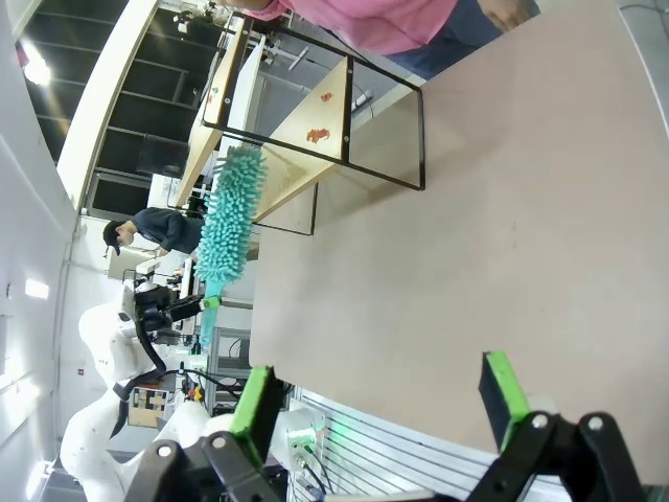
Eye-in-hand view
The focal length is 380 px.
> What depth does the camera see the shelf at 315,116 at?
around 61.8 cm
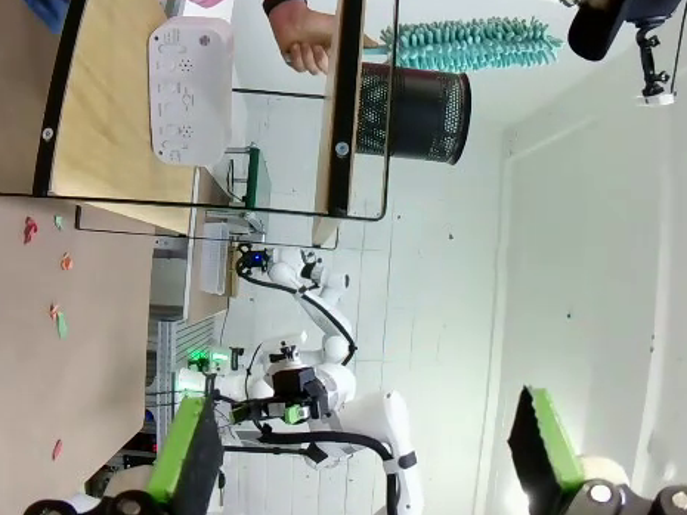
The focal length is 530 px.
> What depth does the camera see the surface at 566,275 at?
around 291.0 cm
